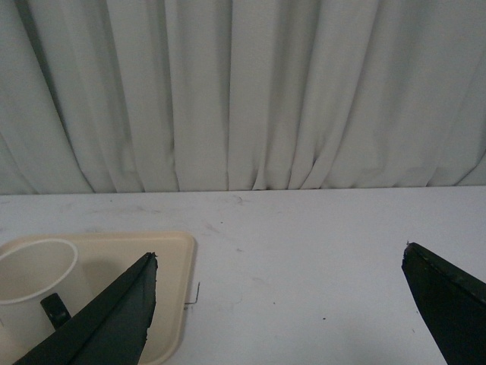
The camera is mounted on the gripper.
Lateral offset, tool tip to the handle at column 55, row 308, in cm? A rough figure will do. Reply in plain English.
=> Should be 19 cm left.
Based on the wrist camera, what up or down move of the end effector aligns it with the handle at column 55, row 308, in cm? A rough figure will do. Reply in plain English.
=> Shift 17 cm down to line up.
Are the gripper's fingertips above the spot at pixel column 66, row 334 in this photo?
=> Yes.
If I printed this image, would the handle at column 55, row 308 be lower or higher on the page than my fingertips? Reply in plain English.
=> The handle at column 55, row 308 is lower in the image.
